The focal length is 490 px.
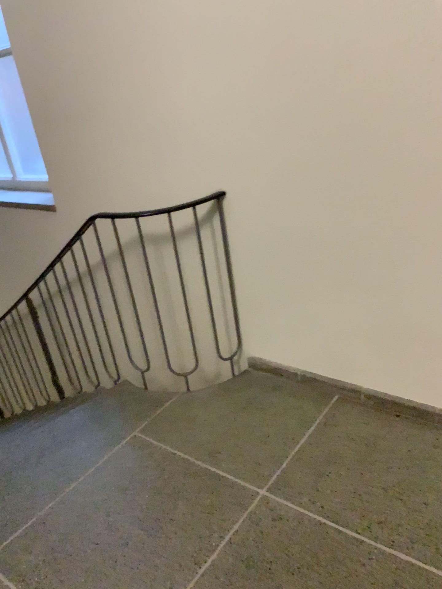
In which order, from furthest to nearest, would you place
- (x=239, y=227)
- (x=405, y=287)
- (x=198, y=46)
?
(x=239, y=227) → (x=198, y=46) → (x=405, y=287)

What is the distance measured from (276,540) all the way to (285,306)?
0.99 m

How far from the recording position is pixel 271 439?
2.00m

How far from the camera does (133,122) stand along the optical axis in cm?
235

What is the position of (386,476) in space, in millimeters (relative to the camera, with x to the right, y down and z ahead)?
(596, 674, 1763)

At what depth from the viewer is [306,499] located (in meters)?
1.72

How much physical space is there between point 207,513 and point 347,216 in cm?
119

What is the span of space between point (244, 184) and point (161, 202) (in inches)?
21.5

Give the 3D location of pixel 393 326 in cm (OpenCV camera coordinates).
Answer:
(68, 15, 193)

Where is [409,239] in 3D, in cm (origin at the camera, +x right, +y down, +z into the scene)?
(67, -17, 175)

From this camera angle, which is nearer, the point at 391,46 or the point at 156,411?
the point at 391,46

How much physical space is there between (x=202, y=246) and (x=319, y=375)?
32.7 inches

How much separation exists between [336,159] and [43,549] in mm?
1715

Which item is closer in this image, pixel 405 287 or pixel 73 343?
pixel 405 287

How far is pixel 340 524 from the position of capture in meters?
1.59

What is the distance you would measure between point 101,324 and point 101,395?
0.40 metres

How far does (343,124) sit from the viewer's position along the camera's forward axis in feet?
5.68

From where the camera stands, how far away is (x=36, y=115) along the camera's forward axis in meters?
2.80

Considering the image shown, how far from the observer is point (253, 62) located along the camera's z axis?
184 centimetres

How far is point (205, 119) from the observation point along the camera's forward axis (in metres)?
2.09

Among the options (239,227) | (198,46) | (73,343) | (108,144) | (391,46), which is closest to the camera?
(391,46)

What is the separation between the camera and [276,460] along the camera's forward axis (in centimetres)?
189
